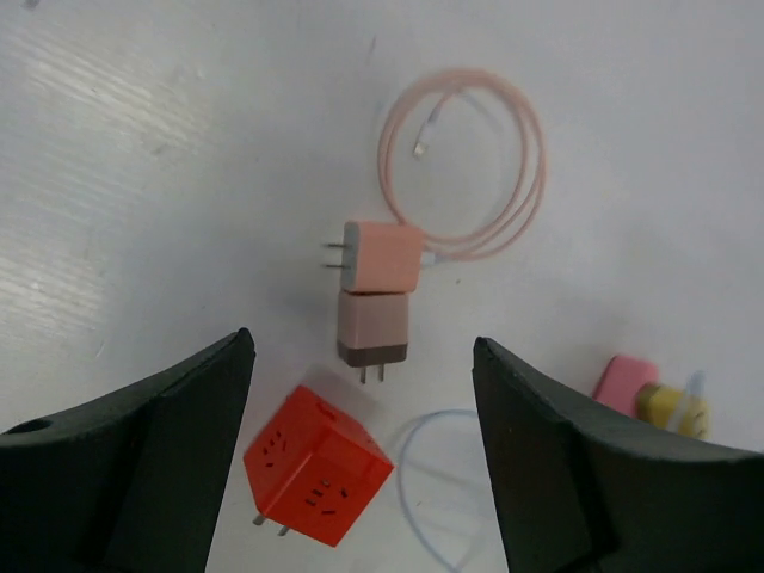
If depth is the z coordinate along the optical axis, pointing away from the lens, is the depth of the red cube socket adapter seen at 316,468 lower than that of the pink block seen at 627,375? yes
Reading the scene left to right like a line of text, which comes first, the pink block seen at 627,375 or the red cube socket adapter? the red cube socket adapter
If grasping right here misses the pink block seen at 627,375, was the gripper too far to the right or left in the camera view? left
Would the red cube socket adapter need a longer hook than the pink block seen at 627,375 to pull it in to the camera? no
